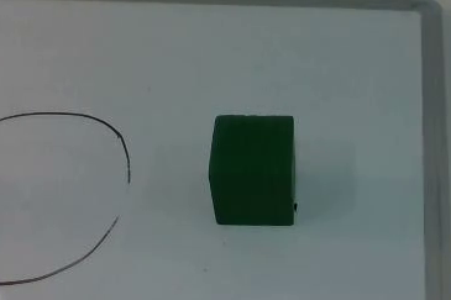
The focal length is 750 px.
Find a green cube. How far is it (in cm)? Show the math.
Position in the image: (251, 172)
Edge pixels: (252, 115), (252, 225)
Span in the image = 225 - 115 = 110 px
Real span ≈ 6.8 cm
Depth = focal length · real span / span in the image = 750 · 6.8 / 110 = 46.4 cm
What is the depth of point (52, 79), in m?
0.57
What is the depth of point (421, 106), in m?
0.54
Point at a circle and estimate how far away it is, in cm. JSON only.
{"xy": [27, 115], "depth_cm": 54.2}
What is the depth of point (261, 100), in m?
0.55
